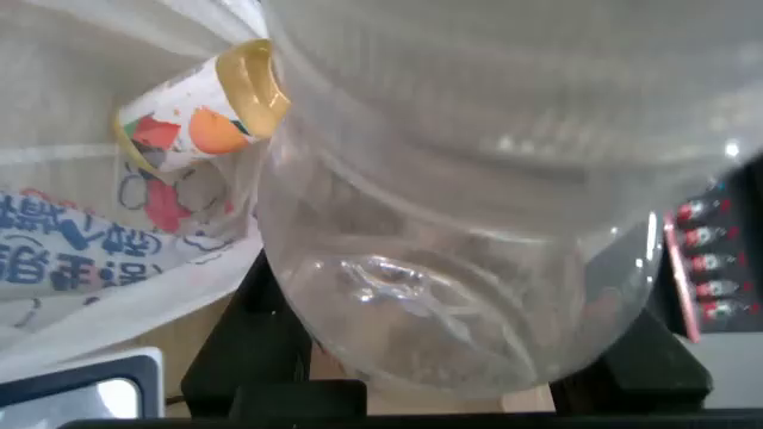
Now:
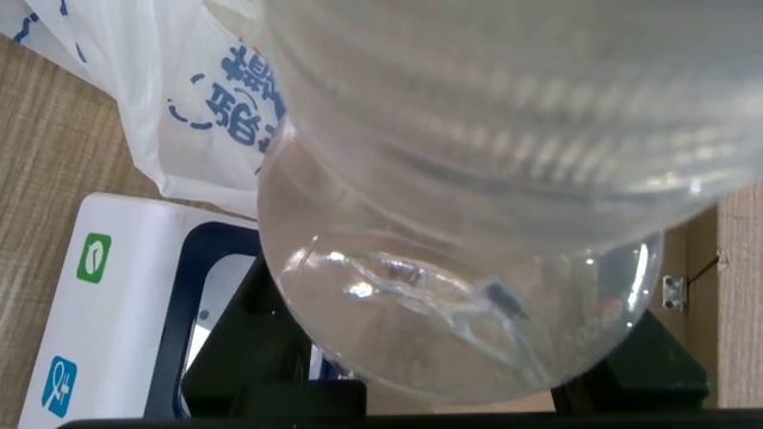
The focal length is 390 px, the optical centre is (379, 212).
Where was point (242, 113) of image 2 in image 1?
[24, 255]
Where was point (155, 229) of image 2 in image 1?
out of view
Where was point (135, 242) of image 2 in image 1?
out of view
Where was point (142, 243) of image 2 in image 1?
out of view
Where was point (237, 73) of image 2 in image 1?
[7, 221]
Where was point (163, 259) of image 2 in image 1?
out of view
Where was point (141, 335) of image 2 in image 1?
out of view
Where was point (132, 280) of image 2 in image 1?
out of view
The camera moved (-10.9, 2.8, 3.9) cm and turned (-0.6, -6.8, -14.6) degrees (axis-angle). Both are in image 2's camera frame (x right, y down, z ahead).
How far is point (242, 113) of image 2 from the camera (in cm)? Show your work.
Same point in image 1: (24, 255)
Lens distortion: small
Without the rotation = (24, 255) rotated by (0.6, 6.8, 14.6) degrees = (101, 170)
Parallax in x = 101 − 242 = -141 px
Pixels from centre = 101 − 379 = -278 px
Depth = (focal length × move right − pixels from centre × move ahead) / parallax = (390 × (-10.9) − (-278) × 3.9) / (-141) = (-4251 − (-1084.2)) / (-141) = -3166.8 / (-141) = 22.5 cm
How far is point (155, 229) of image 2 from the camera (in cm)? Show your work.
Same point in image 1: out of view, so can't triangulate
Depth by eye ≈ 14.6 cm
